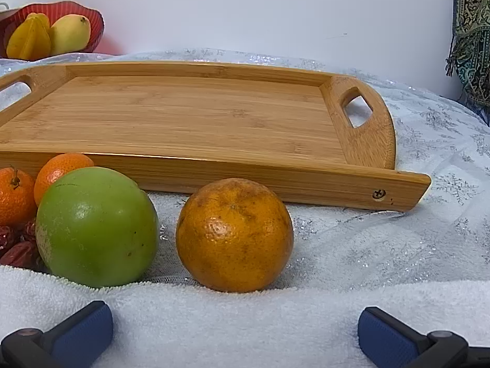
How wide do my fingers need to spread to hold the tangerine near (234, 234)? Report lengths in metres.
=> 0.050 meters
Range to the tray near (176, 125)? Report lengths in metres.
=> 0.301 meters
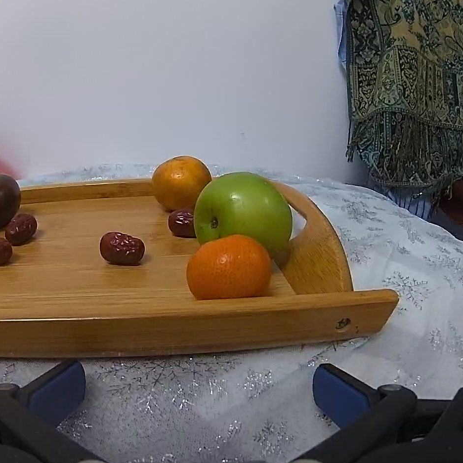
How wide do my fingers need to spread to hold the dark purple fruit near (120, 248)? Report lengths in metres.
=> 0.019 meters
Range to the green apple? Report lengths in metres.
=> 0.199 meters
